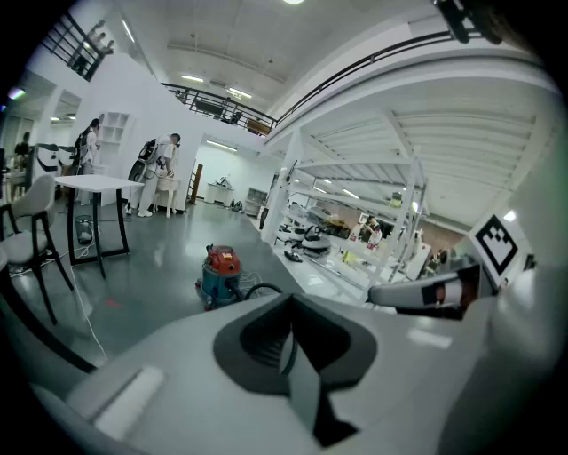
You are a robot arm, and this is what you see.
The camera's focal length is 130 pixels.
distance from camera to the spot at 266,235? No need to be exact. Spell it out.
two hundred fifty-eight centimetres
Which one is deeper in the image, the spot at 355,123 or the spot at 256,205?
the spot at 256,205
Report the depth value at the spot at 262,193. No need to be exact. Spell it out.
five hundred sixty-three centimetres
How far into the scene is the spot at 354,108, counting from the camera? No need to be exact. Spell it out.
one hundred thirty-one centimetres
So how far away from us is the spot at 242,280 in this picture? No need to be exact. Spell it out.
one hundred thirty-five centimetres
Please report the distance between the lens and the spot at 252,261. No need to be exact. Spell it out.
one hundred seventy-nine centimetres
